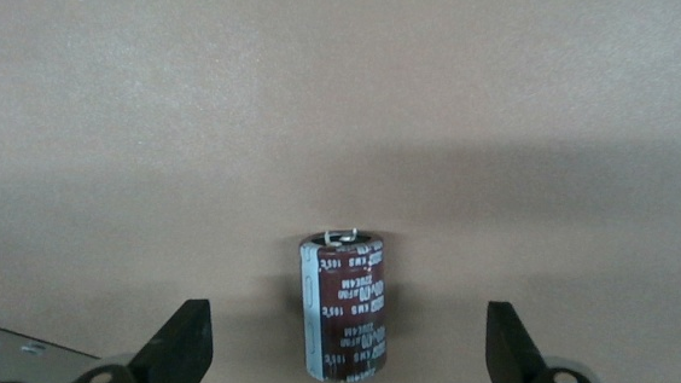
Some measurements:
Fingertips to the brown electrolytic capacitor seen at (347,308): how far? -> Approx. 0.5 inches.
